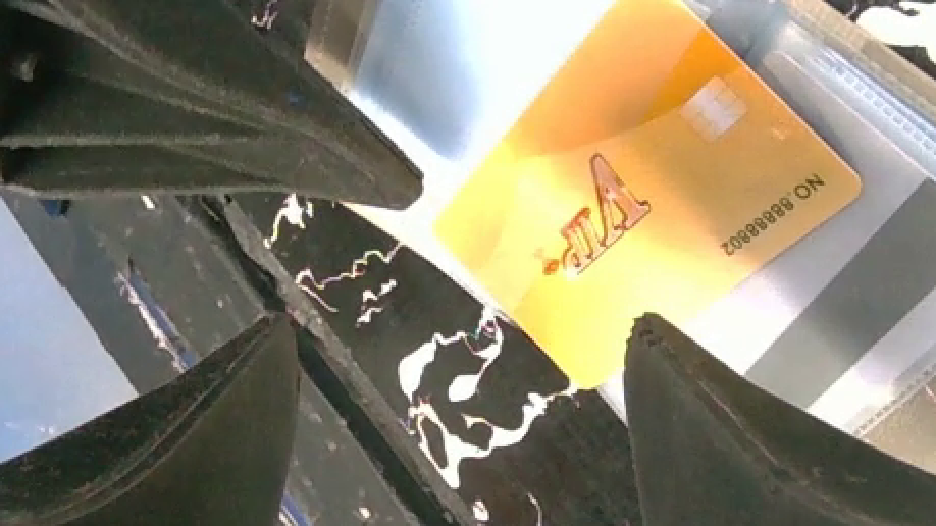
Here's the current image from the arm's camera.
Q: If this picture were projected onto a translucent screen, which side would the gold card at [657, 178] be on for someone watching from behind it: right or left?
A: Left
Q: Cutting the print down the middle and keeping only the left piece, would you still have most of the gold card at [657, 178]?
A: No
